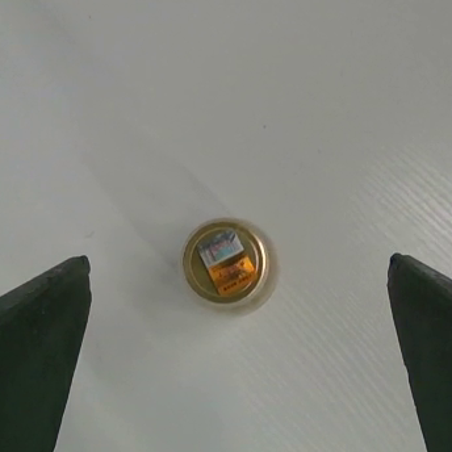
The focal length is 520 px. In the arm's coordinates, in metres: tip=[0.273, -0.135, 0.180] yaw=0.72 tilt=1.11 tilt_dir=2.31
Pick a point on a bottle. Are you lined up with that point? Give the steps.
Bottle: pixel (230, 264)
Going straight down, the gripper lands at: (250, 285)
Error right in the image ~ -0.008 m
Error up in the image ~ 0.009 m
Image right, in the arm's axes = (cos(yaw), sin(yaw)) = (cos(0.72), sin(0.72)) = (0.752, 0.659)
Image up, in the arm's axes = (-sin(yaw), cos(yaw)) = (-0.659, 0.752)
Move = error right * image right + error up * image up = -0.008 * (0.752, 0.659) + 0.009 * (-0.659, 0.752) = (-0.012, 0.001) m
New position = tip + move = (0.273, -0.135) + (-0.012, 0.001) = (0.261, -0.134) m
Distance to move = sqrt((-0.012)**2 + 0.001**2) = 0.012 m
Lined up (within 0.02 m)? 0.012 < 0.02, so yes
